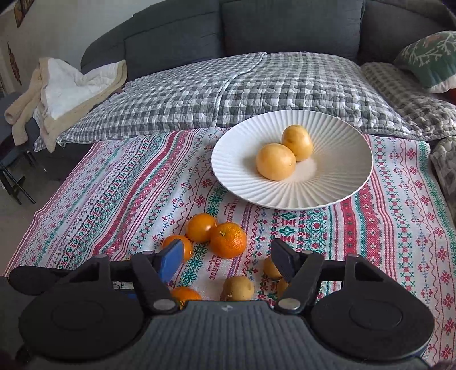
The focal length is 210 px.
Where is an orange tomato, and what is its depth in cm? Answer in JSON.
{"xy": [200, 226], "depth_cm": 22.4}
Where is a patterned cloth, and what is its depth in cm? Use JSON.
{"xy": [135, 191], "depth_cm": 31.3}
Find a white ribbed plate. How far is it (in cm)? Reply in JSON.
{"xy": [338, 168], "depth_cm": 23.9}
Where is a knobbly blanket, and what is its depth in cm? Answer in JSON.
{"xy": [62, 94], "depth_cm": 82.1}
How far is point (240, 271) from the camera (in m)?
0.200
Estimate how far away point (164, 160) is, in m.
0.367
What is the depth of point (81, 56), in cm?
108.6
